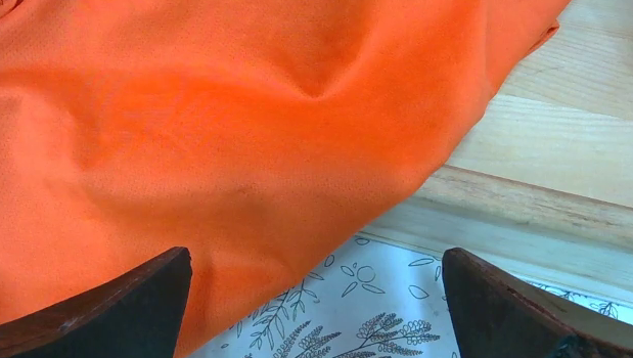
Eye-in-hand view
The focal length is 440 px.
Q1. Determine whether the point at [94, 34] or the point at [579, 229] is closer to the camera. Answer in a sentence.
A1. The point at [579, 229] is closer.

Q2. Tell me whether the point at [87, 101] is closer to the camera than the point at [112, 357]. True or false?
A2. false

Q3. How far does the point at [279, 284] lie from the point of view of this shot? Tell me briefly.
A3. About 0.177 m from the camera.

